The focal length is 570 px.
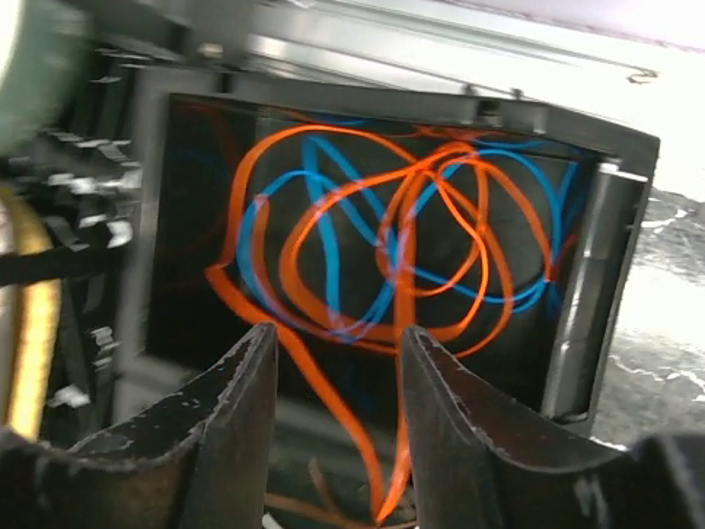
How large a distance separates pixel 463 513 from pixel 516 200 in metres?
0.188

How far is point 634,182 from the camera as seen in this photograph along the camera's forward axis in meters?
0.196

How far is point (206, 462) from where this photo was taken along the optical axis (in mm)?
72

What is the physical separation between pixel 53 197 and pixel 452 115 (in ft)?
0.828

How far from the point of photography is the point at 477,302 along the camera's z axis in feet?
0.827

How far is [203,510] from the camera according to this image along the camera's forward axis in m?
0.070

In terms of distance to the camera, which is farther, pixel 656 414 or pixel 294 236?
pixel 294 236

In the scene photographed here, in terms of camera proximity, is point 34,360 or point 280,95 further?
point 34,360

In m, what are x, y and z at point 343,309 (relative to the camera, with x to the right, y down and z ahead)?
(-0.005, 0.022, 0.274)

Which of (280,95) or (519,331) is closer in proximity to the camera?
(280,95)

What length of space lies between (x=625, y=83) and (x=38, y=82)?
0.268m

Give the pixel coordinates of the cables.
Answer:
(383, 244)

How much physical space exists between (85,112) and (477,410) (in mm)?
295

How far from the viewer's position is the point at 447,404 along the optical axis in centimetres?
9.2

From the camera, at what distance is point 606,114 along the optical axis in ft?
0.864

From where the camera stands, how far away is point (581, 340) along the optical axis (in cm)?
20.6

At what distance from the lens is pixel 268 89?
0.191 meters

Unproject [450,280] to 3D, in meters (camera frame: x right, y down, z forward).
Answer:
(0.044, 0.007, 0.255)

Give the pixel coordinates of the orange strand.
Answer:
(376, 491)

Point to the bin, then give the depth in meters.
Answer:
[602,302], 0.204 meters
